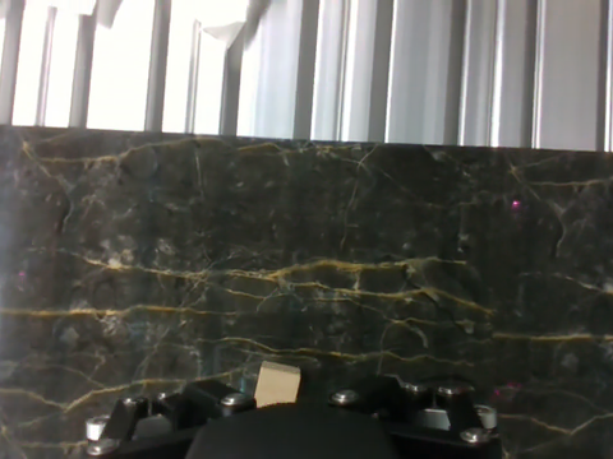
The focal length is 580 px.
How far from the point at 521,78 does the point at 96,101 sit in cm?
22.4

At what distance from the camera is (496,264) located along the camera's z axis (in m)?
0.293

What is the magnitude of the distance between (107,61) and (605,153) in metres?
0.264

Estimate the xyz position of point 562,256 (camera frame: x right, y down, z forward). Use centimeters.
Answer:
(12.9, 1.4, 29.2)

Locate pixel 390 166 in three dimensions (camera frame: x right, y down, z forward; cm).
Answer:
(4.3, -3.3, 29.8)

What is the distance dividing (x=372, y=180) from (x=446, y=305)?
0.243 ft

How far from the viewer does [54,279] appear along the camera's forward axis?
11.92 inches

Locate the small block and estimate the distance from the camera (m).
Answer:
(276,381), 0.282 m

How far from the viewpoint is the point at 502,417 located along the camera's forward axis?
0.290 m

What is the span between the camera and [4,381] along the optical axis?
302 mm

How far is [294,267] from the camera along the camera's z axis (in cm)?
29.8

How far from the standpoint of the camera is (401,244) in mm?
296

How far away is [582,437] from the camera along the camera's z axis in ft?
0.944

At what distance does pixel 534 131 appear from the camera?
0.297 meters

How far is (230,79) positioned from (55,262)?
133 millimetres
